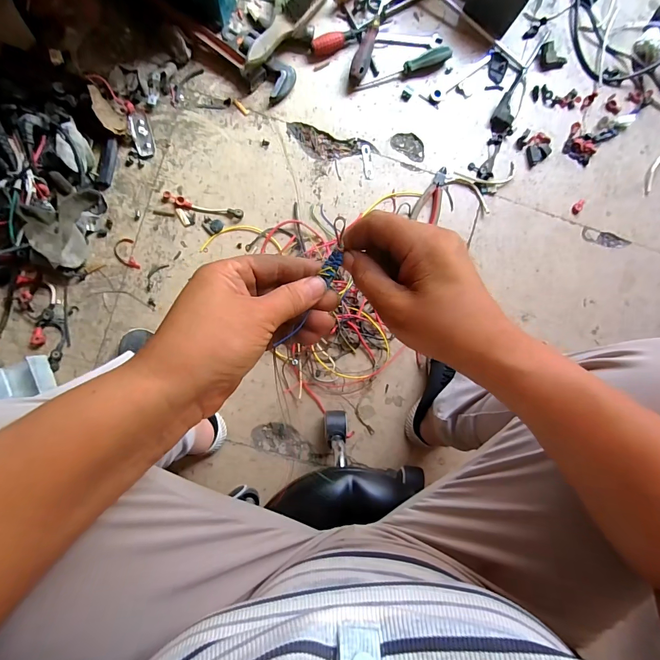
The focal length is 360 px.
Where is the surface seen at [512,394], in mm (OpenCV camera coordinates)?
(110, 39, 218)

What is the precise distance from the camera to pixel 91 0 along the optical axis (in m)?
0.590

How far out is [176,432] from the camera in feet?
0.680

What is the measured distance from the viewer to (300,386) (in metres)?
0.661

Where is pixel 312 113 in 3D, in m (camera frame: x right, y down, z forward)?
(-0.032, -0.409, 0.684)

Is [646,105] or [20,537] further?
[646,105]

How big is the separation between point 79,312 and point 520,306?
0.828 meters

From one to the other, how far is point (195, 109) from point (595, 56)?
0.798 meters

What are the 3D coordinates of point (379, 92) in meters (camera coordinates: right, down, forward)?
(0.095, -0.458, 0.697)

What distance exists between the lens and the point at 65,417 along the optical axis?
0.174 m

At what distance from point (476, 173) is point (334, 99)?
0.309m

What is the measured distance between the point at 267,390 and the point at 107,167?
1.602 feet

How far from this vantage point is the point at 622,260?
0.729 metres

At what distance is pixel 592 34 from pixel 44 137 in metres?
1.044

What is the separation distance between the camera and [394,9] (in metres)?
0.690

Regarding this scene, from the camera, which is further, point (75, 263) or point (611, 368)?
point (75, 263)

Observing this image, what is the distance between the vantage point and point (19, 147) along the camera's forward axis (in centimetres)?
56.7

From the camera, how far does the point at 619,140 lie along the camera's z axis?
737 millimetres

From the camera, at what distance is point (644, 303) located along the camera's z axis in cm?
73.9

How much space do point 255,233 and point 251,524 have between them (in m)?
0.485

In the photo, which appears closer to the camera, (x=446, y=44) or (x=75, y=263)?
(x=75, y=263)

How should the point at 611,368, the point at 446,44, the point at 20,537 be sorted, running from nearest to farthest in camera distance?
the point at 20,537 → the point at 611,368 → the point at 446,44

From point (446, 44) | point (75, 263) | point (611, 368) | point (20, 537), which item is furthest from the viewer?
point (446, 44)
